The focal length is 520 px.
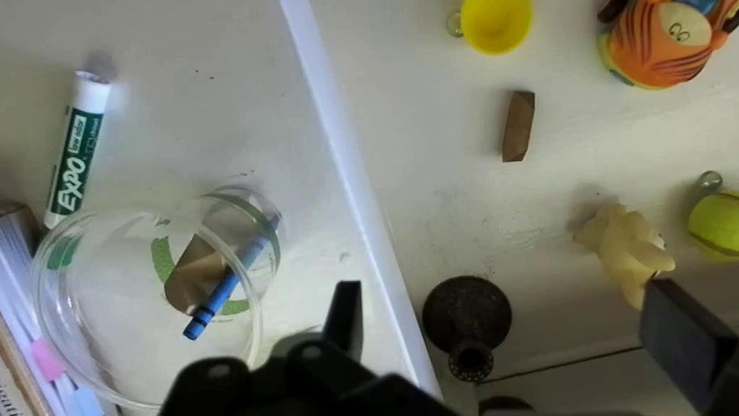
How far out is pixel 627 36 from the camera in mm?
406

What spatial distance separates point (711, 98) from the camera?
458mm

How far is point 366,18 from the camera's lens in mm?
481

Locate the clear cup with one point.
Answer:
(155,305)

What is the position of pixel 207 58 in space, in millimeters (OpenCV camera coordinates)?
(-86, -80, 292)

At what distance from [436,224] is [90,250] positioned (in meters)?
0.31

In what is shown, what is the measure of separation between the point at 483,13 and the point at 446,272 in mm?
252

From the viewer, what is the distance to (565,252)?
0.52 metres

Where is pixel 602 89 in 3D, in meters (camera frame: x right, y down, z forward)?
(0.213, -0.108, 0.470)

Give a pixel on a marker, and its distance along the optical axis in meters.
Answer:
(79, 148), 0.302 meters

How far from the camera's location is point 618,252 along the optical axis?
0.42m

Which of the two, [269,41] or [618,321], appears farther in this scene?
[618,321]

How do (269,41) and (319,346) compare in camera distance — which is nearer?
(319,346)

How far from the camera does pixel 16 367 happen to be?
303 millimetres

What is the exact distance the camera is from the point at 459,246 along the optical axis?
53.5cm

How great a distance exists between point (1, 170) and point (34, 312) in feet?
0.29

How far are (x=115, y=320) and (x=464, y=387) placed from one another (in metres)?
0.35

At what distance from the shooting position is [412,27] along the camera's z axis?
47.8 cm
